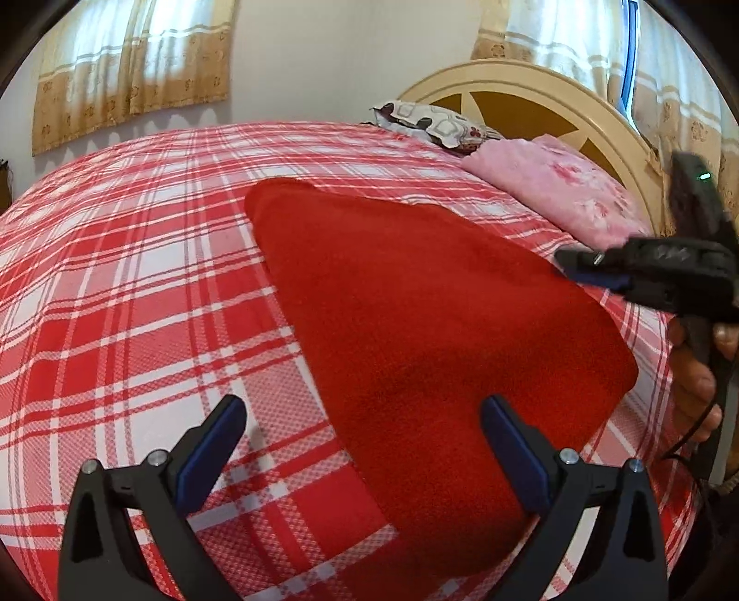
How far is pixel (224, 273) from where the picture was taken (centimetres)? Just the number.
19.1
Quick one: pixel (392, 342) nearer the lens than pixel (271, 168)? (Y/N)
Y
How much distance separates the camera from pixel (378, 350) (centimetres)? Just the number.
12.9
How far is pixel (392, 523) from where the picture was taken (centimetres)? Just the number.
9.3
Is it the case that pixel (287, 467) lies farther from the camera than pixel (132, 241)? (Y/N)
N
